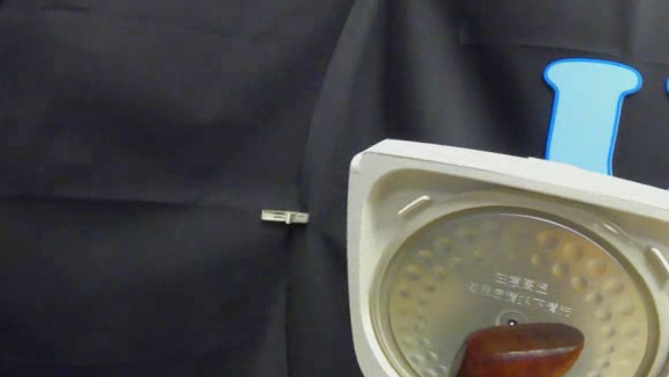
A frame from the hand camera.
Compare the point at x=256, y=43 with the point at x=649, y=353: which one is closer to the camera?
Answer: The point at x=649, y=353
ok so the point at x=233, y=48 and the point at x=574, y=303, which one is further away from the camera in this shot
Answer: The point at x=233, y=48
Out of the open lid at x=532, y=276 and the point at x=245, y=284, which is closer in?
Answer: The open lid at x=532, y=276
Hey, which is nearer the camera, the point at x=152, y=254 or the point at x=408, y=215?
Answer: The point at x=408, y=215
